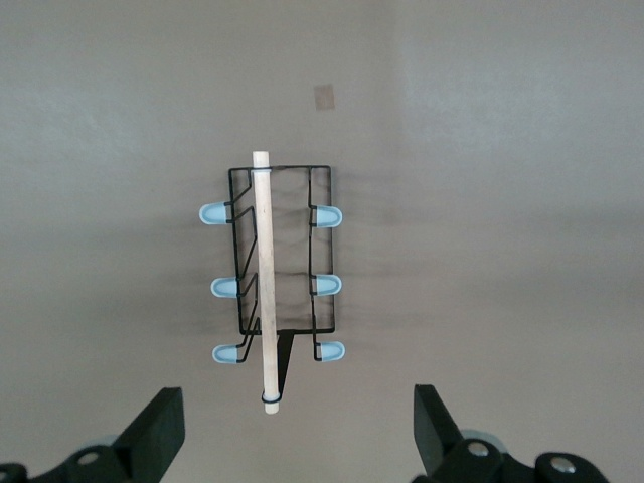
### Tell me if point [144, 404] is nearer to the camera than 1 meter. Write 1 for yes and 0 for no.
1

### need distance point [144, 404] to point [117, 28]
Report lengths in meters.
0.510 meters

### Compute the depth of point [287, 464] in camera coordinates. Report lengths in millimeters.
594 millimeters

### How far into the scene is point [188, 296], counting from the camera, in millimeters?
541 millimeters

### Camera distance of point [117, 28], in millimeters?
471 millimeters

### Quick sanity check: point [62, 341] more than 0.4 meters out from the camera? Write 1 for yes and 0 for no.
1

